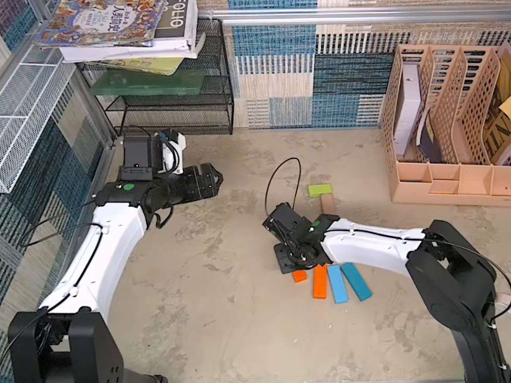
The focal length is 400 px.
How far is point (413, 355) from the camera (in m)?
0.828
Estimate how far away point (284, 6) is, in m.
0.958
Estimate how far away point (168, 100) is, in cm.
117.6
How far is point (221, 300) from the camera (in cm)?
90.8
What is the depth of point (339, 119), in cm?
125.5
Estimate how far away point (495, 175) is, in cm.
101.5
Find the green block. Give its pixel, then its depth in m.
(315, 190), 1.088 m
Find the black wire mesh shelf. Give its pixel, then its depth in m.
(202, 113), 1.214 m
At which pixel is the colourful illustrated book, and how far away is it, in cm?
(108, 19), 82.6 cm
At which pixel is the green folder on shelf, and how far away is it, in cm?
(111, 81), 101.2 cm
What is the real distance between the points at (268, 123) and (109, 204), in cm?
72.9
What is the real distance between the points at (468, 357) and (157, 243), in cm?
71.2
